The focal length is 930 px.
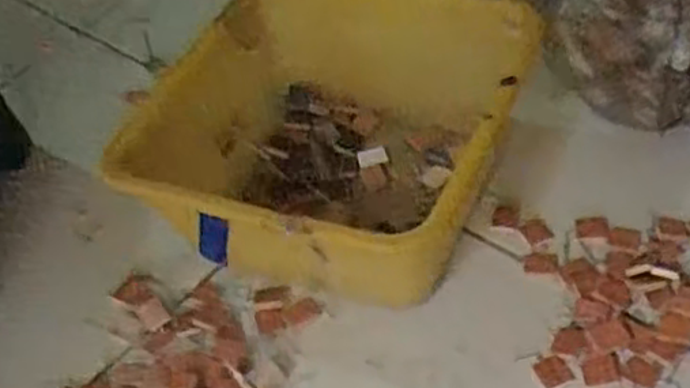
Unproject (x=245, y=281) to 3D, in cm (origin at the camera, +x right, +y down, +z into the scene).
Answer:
(-7.8, 6.8, 73.0)

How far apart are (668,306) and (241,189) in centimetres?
34.5

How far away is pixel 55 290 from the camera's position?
31.06 inches

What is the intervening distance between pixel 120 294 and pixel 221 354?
0.110m

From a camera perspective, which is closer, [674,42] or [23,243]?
[674,42]

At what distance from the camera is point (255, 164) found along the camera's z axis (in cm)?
78.9

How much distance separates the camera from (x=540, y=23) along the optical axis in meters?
0.718

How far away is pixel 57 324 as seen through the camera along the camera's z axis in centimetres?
77.4

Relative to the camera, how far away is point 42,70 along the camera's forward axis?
96.9 centimetres

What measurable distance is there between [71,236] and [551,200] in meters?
0.409

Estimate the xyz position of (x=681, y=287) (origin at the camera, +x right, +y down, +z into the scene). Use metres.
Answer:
(0.236, 0.066, 0.649)

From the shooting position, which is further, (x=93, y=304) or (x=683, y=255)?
(x=93, y=304)

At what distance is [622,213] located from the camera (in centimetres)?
71.5

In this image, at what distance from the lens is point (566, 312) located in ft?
2.153

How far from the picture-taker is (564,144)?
2.460 ft

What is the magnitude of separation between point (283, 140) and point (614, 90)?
0.283 m

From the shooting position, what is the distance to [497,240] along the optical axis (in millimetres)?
714

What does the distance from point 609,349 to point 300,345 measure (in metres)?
0.218

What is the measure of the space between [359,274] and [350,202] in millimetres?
116

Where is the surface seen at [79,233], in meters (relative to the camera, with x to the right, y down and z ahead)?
(-0.231, 0.035, 0.817)

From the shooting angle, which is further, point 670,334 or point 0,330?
point 0,330
